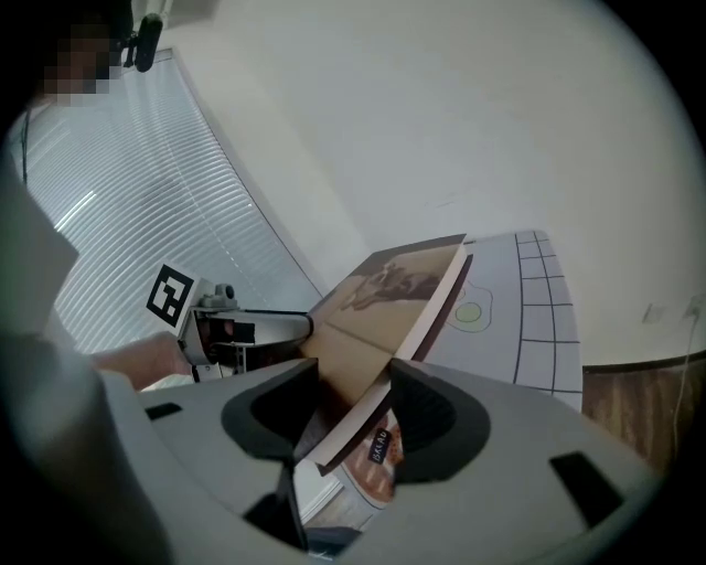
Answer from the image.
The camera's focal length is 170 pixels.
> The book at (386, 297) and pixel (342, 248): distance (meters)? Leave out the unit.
0.524
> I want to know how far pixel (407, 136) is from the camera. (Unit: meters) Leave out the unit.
0.346
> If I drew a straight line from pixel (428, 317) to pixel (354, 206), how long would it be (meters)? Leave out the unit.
0.590
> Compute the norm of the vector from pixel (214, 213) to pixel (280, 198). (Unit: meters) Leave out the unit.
0.211
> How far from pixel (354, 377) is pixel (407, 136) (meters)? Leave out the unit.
0.526
